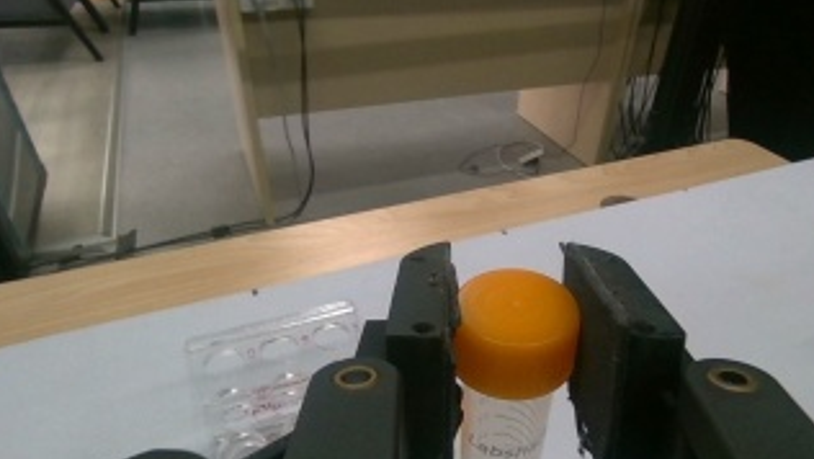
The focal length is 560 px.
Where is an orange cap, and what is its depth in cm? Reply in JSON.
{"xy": [516, 336], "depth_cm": 9.0}
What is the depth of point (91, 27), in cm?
314.6
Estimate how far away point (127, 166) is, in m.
1.92
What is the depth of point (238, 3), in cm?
129.4
